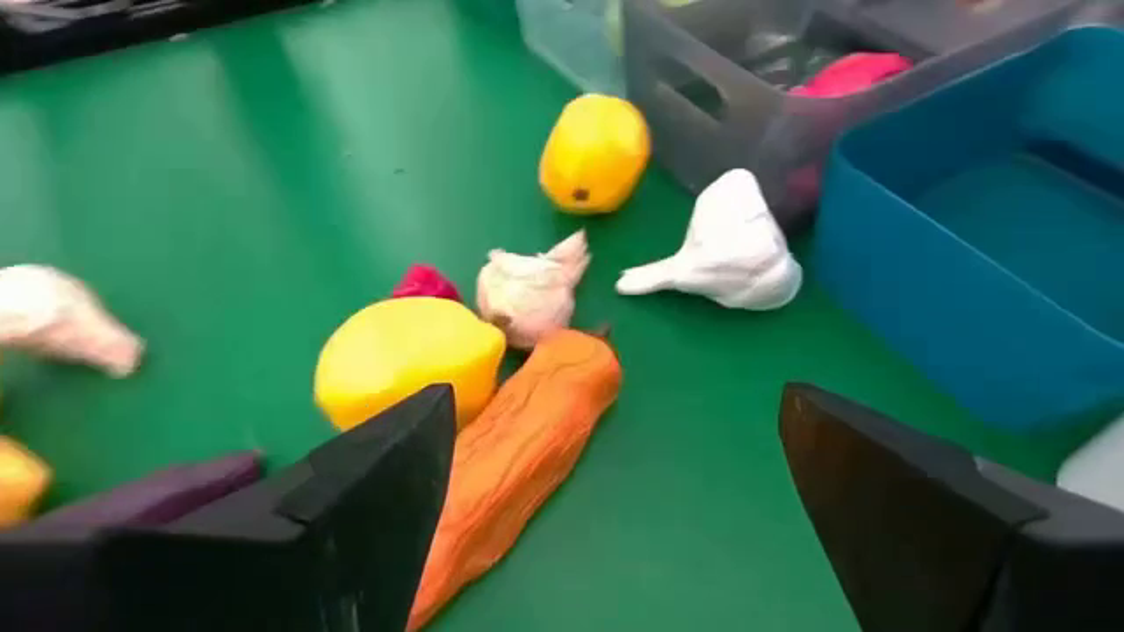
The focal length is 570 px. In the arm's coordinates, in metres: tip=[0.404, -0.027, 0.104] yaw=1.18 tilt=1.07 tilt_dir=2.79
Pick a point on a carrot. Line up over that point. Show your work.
Carrot: at (518, 448)
Going straight down, the gripper lands at: (614, 578)
Offset right in the image ≈ -0.029 m
Offset up in the image ≈ 0.032 m
Image right, in the arm's axes = (cos(yaw), sin(yaw)) = (cos(1.18), sin(1.18)) = (0.381, 0.925)
Image up, in the arm's axes = (-sin(yaw), cos(yaw)) = (-0.925, 0.381)
Move = offset right · image right + offset up · image up = -0.029 · (0.381, 0.925) + 0.032 · (-0.925, 0.381) = (-0.041, -0.015) m
Goal = tip + move = (0.404, -0.027) + (-0.041, -0.015) = (0.363, -0.042) m
Distance to move = √((-0.041)² + (-0.015)²) = 0.044 m
Lined up before the move (within 0.02 m)? 0.044 ≥ 0.02, so no
